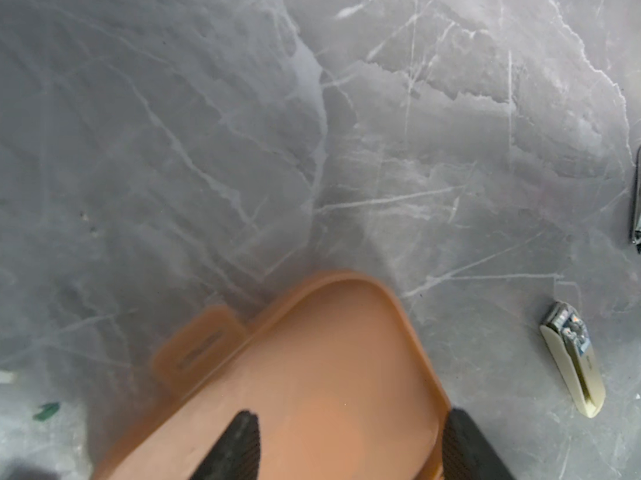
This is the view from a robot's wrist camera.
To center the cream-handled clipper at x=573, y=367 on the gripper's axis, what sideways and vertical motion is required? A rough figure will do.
Right 0.12 meters, down 0.08 meters.

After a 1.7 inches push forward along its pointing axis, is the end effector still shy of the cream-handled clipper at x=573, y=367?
Yes.

